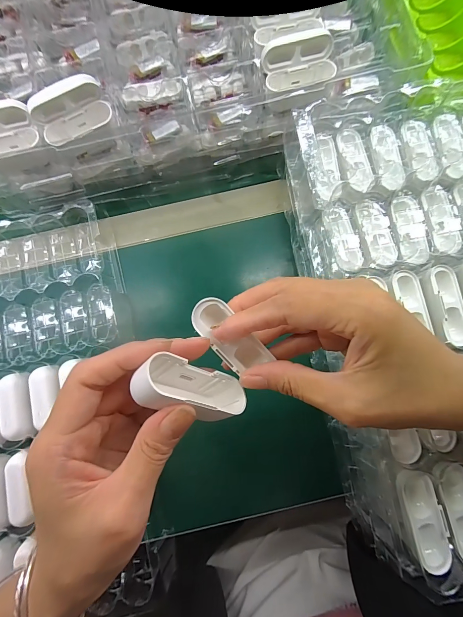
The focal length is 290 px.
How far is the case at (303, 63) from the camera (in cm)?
27.5
